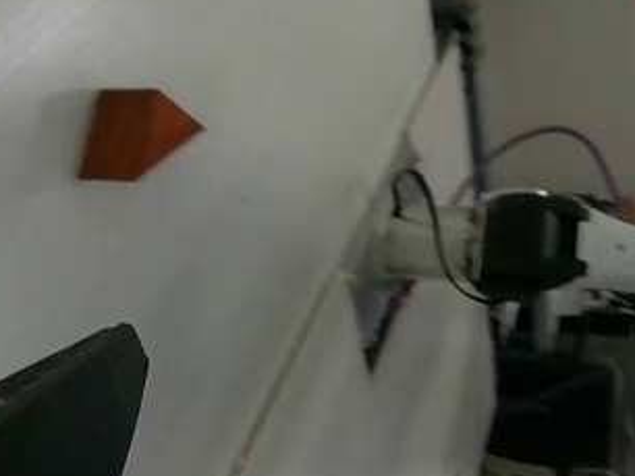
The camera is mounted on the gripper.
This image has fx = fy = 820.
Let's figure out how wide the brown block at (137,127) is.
4.5 cm
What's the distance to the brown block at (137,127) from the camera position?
33.7 cm
